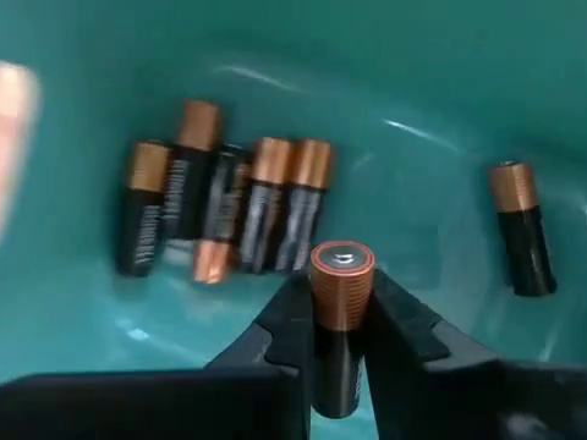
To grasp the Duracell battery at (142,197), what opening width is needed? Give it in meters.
About 0.013 m
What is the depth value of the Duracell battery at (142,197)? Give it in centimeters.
About 14.0 cm
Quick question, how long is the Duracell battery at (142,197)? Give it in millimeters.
About 49 mm
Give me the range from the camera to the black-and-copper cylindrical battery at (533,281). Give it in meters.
About 0.141 m
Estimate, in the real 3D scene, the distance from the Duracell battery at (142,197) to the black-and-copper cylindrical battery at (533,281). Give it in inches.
About 5.6 in
